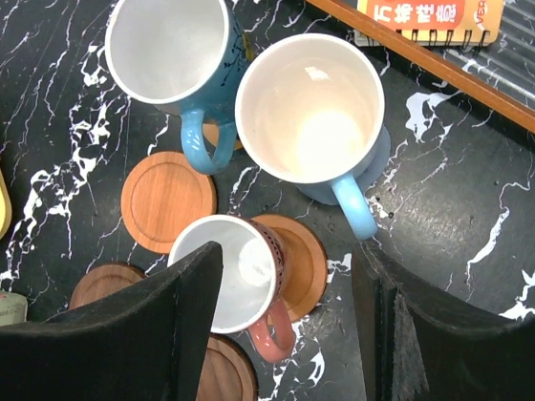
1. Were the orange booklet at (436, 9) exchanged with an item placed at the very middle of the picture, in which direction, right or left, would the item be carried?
Right.
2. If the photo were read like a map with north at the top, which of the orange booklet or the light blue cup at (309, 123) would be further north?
The orange booklet.
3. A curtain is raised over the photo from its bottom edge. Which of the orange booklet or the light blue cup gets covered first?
The light blue cup.
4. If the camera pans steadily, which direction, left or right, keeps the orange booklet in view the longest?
Right.
